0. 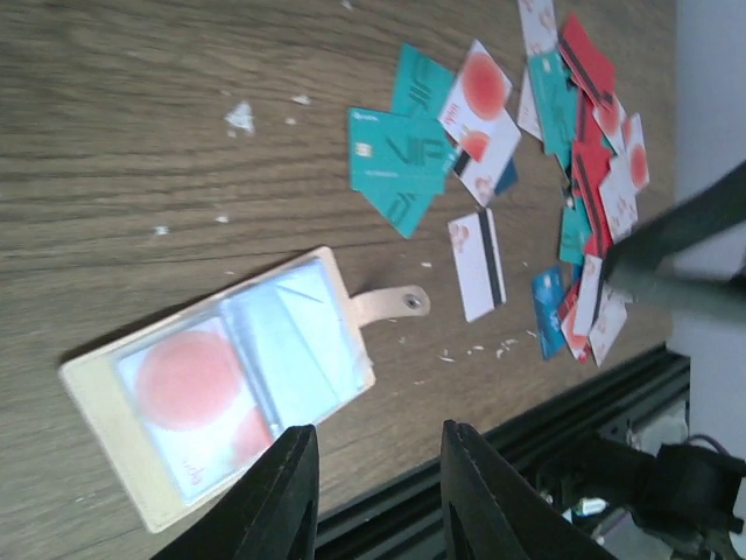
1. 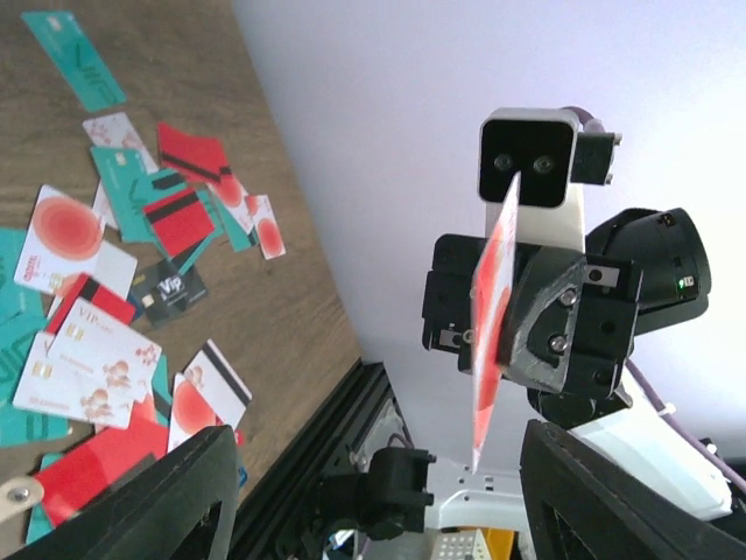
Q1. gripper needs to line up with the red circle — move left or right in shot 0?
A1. Left.

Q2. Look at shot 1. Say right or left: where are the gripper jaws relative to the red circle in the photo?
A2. Right.

